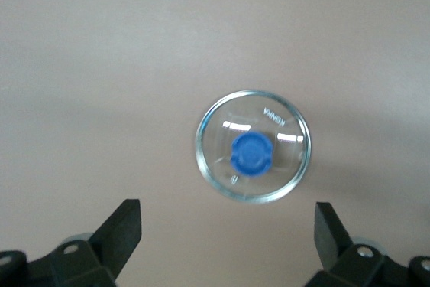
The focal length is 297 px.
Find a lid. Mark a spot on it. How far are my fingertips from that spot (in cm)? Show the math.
Where the fingertips would meet: pixel (228, 218), depth ≈ 16.4 cm
Lid: pixel (253, 158), depth ≈ 40.0 cm
Ahead = object depth − fingertip depth = 40.0 − 16.4 = 23.6 cm
Right of the fingertips ≈ 1.9 cm
Down from the fingertips ≈ 0.7 cm
Total distance = √(ahead² + right² + down²) = √(23.6² + 1.9² + 0.7²) = 23.7 cm
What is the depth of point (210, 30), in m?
0.444
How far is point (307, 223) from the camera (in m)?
0.460
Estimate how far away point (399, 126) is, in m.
0.438
